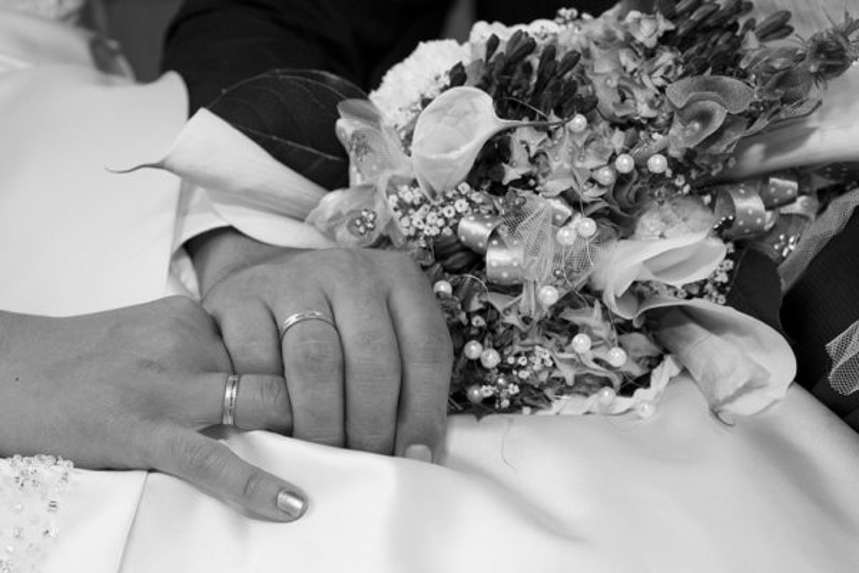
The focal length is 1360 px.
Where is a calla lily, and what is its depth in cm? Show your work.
Position in the image: (236, 169)
Endpoints: (175, 142), (315, 204)
Apparent span = sqrt((315 - 175)^2 + (204 - 142)^2) = 153 px
True span: about 6.7 cm
Depth = focal length * true span / apparent span = 1360 * 6.7 / 153 = 59.6 cm
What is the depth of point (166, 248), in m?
0.613
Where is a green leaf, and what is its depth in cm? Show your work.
Position in the image: (294, 119)
Endpoints: (235, 85), (348, 159)
Apparent span = sqrt((348 - 235)^2 + (159 - 85)^2) = 135 px
True span: about 6.2 cm
Depth = focal length * true span / apparent span = 1360 * 6.2 / 135 = 62.5 cm
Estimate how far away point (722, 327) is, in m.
0.568
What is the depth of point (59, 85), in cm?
71.9
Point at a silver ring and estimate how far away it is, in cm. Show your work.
Position in the image: (231, 400)
Endpoints: (228, 424), (234, 374)
Apparent span = sqrt((234 - 228)^2 + (424 - 374)^2) = 50 px
True span: about 2.0 cm
Depth = focal length * true span / apparent span = 1360 * 2.0 / 50 = 54.4 cm
